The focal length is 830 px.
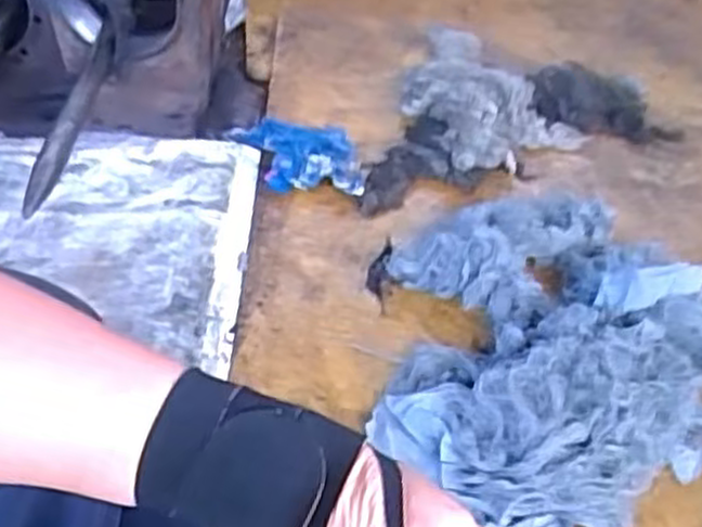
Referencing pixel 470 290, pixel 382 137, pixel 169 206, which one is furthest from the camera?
pixel 382 137

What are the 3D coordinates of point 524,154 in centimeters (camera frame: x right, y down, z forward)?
(26.5, -16.5, 126.4)

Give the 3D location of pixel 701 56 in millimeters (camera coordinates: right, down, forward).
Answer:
(636, -373, 1501)

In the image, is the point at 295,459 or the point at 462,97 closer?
the point at 295,459

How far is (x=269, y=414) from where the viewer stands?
0.334 m

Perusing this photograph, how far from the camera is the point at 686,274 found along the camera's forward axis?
929 mm

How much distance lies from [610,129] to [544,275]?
33.6 cm

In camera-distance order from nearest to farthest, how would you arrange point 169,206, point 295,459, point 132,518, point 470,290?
point 295,459 → point 132,518 → point 470,290 → point 169,206

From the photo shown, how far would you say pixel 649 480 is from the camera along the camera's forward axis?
85.3 centimetres

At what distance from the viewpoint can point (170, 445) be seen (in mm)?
328

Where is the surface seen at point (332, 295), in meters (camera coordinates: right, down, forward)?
(-0.023, 0.042, 1.066)

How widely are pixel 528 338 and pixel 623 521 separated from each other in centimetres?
22.7

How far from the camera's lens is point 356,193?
1.202m

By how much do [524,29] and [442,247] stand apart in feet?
2.135

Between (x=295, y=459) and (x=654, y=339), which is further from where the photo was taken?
(x=654, y=339)

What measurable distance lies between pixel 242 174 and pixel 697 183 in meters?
0.676

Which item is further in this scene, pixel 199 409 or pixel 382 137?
pixel 382 137

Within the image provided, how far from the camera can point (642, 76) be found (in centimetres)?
137.2

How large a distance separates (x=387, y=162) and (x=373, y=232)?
0.139 m

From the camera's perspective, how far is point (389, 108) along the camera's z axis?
1.330m

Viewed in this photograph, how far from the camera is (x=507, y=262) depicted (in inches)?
39.91

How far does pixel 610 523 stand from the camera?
0.809 meters

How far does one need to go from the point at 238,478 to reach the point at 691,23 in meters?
1.492
